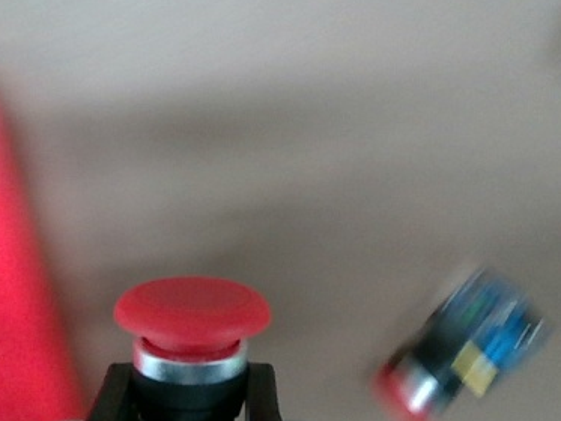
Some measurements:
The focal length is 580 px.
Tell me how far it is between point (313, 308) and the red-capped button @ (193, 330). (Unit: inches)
6.4 inches

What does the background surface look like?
A plain, blurry greyish surface

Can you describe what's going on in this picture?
A push button with a rounded red cap and a silver collar stands upright at the bottom, between dark gripper fingers. To the right, a blurry second device with a red end and blue and yellow parts lies on its side. A bright red shape fills the left edge, and the background is plain and out of focus.

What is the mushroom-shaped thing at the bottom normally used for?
It is a push button, normally pressed to operate or stop a machine.

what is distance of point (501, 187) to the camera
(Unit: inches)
11.7 inches

